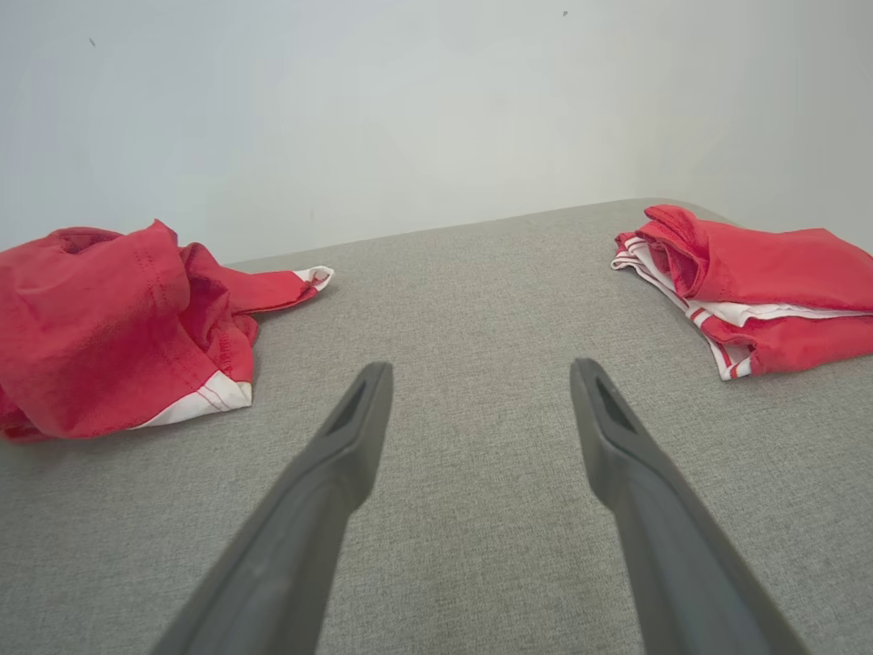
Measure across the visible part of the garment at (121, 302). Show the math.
Physical size ≈ 10.4 cm
Opposite edges: (116, 232), (132, 428)
Size in pixels = √((132 − 116)² + (428 − 232)²) = 197 px
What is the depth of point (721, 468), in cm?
20.8
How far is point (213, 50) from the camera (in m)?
0.518
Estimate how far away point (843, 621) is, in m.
0.157
